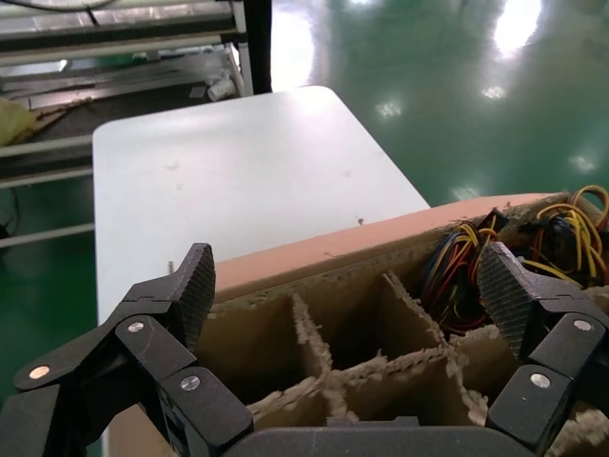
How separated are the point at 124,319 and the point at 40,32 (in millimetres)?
1200

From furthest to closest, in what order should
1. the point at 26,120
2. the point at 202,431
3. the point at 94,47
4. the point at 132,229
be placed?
the point at 26,120 → the point at 94,47 → the point at 132,229 → the point at 202,431

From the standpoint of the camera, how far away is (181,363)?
8.8 cm

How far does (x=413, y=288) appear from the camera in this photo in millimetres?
363

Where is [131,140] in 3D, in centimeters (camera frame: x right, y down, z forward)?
(-37.7, -19.2, 91.8)

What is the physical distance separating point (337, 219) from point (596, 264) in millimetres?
457

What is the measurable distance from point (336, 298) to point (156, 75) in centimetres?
156.6

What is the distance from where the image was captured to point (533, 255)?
0.38 meters

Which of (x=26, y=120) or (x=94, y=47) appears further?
(x=26, y=120)

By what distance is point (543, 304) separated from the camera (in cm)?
10.6

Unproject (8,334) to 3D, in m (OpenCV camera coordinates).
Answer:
(-0.999, 0.358, 1.417)

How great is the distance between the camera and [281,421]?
28.1cm

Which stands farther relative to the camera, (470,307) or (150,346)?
(470,307)

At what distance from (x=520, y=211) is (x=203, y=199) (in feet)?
1.88

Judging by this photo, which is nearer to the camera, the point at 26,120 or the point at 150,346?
the point at 150,346

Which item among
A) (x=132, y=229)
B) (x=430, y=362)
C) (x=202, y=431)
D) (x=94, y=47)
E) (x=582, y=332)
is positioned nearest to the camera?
(x=202, y=431)

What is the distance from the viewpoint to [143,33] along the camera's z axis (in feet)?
3.56

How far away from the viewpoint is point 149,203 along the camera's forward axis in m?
0.78

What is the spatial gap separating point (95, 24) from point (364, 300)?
3.568ft

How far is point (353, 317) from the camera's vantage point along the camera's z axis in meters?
0.37

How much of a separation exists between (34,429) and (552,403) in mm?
92

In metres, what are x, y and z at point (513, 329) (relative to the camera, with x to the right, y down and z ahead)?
(0.061, 0.030, 0.119)

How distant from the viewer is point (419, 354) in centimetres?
29.2
